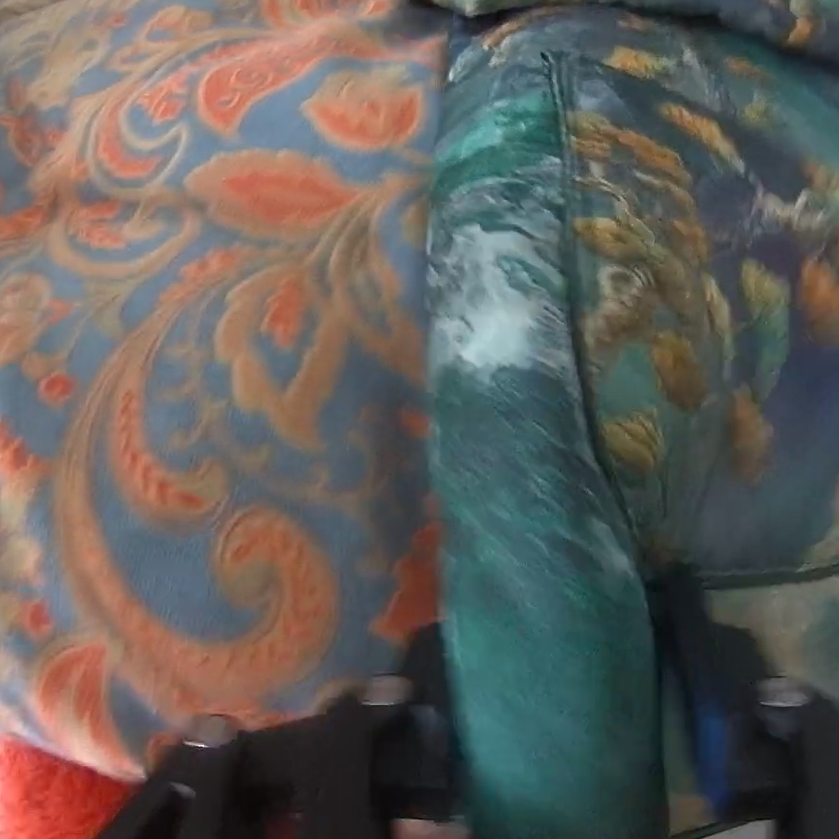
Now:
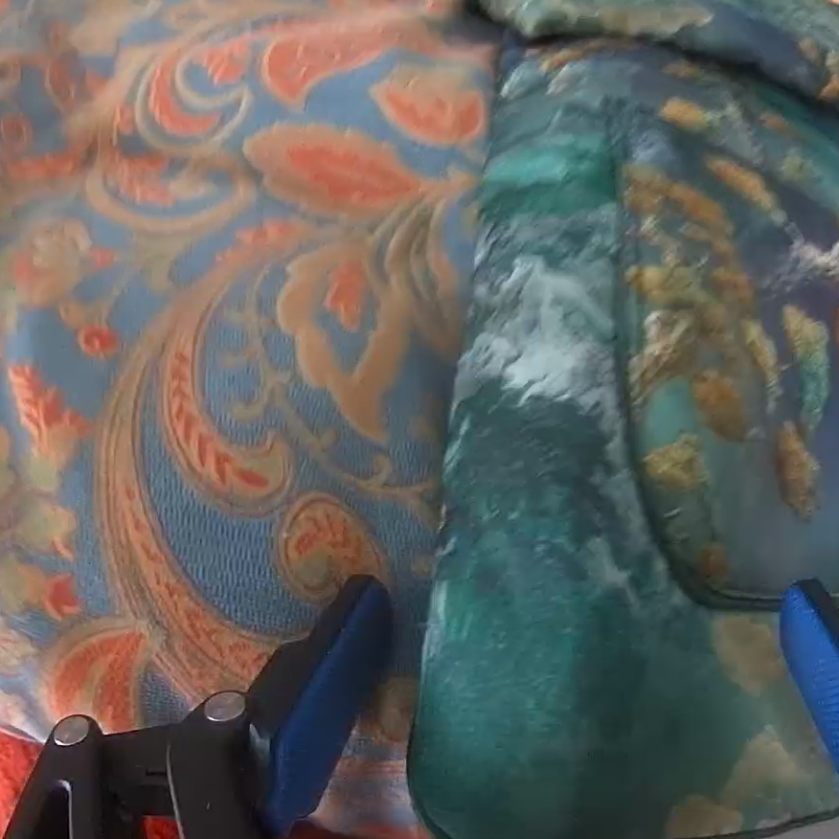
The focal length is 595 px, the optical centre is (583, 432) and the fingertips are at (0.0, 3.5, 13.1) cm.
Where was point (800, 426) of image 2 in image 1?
[754, 391]
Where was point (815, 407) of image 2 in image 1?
[771, 370]
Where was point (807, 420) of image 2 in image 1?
[762, 385]
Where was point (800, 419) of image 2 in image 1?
[754, 384]
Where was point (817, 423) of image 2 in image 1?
[772, 388]
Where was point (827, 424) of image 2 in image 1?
[784, 389]
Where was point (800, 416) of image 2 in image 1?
[754, 379]
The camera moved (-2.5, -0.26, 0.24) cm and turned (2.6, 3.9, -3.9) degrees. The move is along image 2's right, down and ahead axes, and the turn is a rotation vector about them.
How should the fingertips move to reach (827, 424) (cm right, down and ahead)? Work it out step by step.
Same point in image 1: (784, 389)
Lens distortion: too large to triangulate
Depth ~ 14.0 cm
Right of the camera ~ 6.1 cm
Down from the camera ~ -0.2 cm
From the fingertips = (right, down, depth) - fingertips = (6.1, -0.2, 14.0) - (0.0, 3.5, 13.1) = (6.1, -3.7, 0.9) cm
Between the fingers? no
